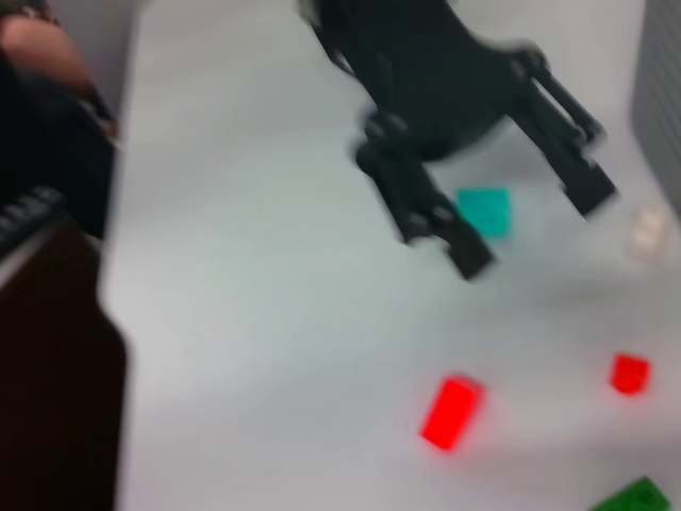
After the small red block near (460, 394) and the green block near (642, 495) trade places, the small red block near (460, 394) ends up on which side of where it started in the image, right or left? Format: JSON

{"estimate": "right"}

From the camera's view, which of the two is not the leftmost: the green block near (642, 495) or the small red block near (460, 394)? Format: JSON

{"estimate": "the green block"}

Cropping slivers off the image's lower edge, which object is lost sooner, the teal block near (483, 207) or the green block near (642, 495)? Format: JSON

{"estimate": "the green block"}

